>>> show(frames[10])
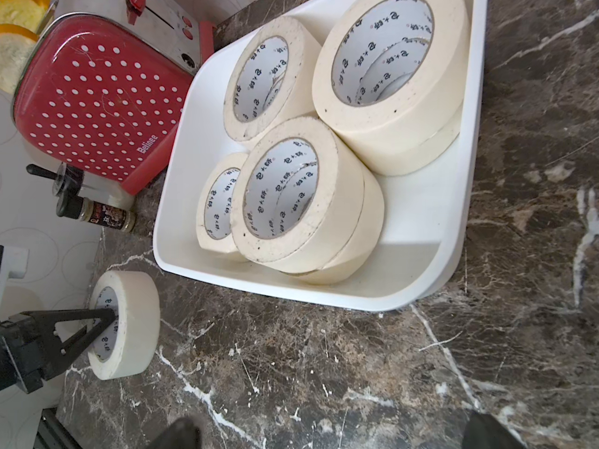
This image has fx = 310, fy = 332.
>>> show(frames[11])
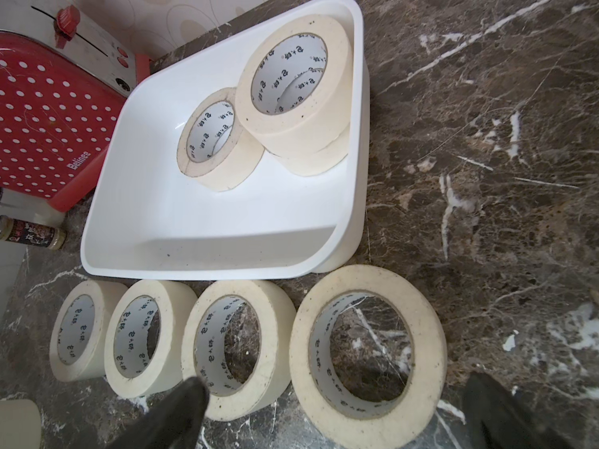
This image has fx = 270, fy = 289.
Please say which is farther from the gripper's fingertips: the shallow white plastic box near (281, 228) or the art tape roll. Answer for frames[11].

the shallow white plastic box

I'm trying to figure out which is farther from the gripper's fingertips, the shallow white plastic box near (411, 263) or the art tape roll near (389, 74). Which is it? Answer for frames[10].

the art tape roll

